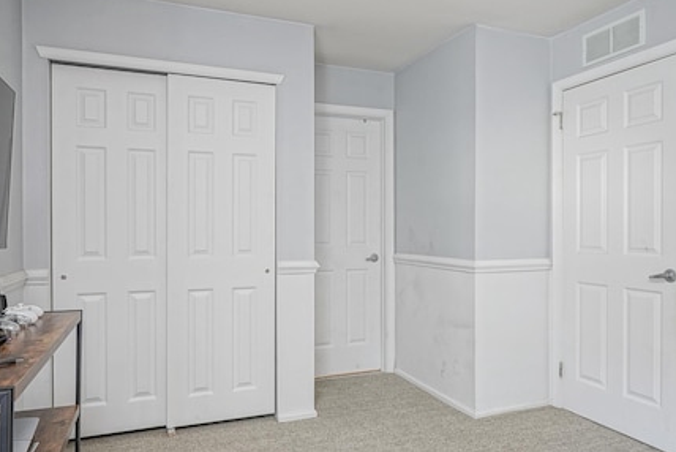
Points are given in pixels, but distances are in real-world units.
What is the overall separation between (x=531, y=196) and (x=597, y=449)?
1.51 meters

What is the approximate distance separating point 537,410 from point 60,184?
312 centimetres

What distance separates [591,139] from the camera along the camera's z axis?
2995mm

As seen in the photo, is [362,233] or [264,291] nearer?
[264,291]

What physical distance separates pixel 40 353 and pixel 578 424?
2.89 meters

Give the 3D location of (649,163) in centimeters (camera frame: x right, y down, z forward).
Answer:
(167, -33, 264)

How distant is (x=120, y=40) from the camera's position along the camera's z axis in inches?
110

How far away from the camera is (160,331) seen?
2.89 m

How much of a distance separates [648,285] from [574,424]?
95cm

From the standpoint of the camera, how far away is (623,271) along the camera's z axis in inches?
110

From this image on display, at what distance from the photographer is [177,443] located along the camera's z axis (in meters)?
2.72

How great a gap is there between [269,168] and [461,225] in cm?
128

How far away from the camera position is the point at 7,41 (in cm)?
241

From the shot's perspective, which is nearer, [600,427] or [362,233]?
[600,427]

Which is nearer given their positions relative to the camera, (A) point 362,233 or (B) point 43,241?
(B) point 43,241

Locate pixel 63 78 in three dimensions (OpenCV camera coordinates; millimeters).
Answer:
(-1455, -786, 2718)

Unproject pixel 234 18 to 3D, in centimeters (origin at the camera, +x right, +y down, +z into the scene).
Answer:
(-61, -123, 300)

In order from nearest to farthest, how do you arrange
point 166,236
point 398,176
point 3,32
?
point 3,32, point 166,236, point 398,176

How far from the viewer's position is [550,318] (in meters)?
3.26

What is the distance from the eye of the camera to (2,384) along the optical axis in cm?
95

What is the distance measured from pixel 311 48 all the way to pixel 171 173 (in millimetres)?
1168

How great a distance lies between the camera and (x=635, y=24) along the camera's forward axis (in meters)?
2.72

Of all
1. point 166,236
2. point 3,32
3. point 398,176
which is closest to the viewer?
point 3,32
